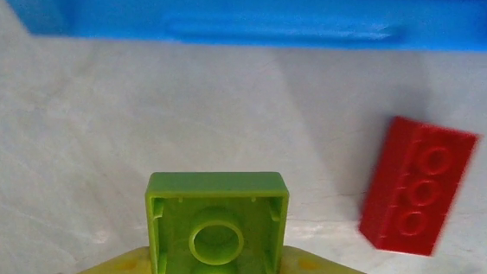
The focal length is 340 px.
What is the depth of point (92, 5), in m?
0.095
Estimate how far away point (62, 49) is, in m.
0.149
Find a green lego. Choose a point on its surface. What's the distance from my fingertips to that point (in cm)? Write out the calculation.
Where the fingertips would meet: pixel (215, 266), depth: about 9.3 cm
Green lego: pixel (216, 223), depth: about 7.9 cm
Forward = object depth - fingertip depth = 7.9 - 9.3 = -1.4 cm
Right of the fingertips: about 0.0 cm
Down from the fingertips: about -1.5 cm
Straight-line distance = sqrt(forward^2 + right^2 + down^2) = sqrt((-1.4)^2 + 0.0^2 + (-1.5)^2) = 2.1 cm
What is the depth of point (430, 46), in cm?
10.9
